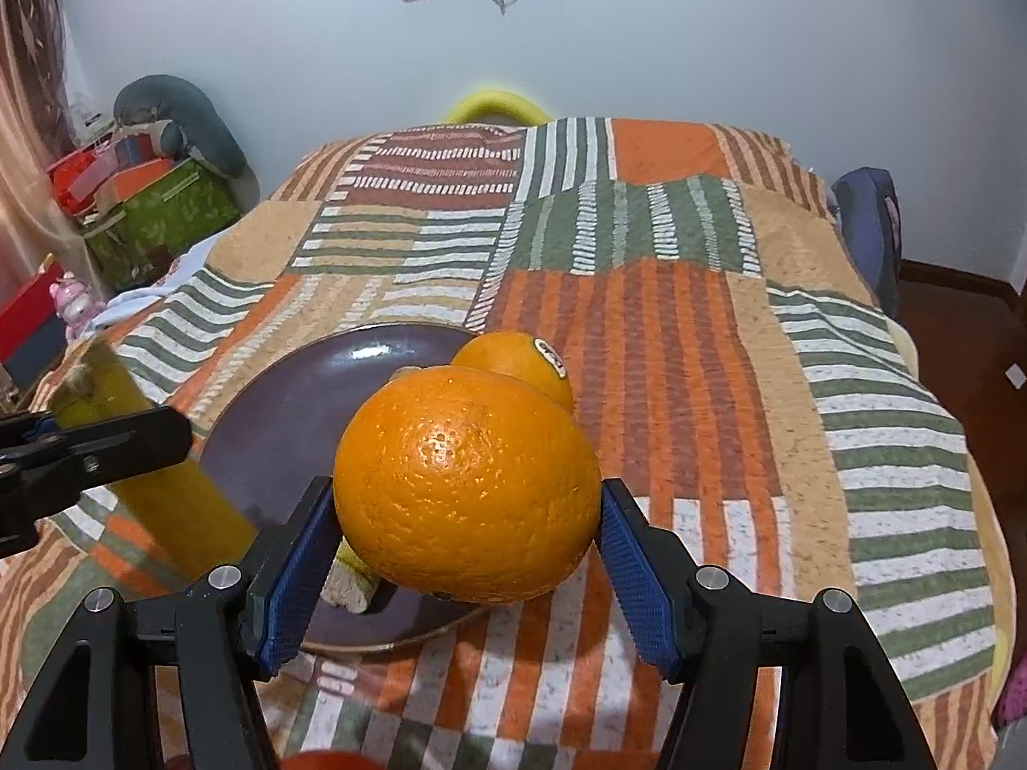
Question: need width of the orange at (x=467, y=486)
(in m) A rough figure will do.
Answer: 0.06 meters

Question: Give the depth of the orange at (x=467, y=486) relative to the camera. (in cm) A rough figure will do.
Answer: 9 centimeters

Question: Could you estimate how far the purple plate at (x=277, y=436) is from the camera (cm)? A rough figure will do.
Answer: 24 centimeters

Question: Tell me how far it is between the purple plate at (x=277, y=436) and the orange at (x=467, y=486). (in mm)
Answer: 185 millimeters

